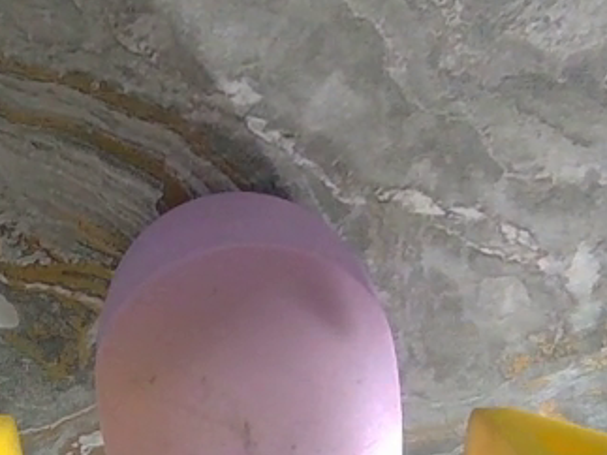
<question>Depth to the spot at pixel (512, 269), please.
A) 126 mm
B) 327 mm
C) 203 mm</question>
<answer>A</answer>
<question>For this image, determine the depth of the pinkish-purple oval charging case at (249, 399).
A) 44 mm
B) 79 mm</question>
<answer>B</answer>
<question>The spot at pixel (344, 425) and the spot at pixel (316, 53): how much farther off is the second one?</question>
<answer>22 mm</answer>
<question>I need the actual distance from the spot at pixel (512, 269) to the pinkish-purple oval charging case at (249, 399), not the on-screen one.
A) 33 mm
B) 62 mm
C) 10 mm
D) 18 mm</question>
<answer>B</answer>
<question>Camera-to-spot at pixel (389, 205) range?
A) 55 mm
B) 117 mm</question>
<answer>B</answer>
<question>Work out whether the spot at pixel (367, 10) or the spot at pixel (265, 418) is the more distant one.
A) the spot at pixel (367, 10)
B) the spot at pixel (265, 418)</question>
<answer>A</answer>
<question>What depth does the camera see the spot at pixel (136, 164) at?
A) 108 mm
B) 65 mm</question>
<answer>A</answer>
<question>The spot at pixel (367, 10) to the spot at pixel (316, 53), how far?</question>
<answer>9 mm</answer>
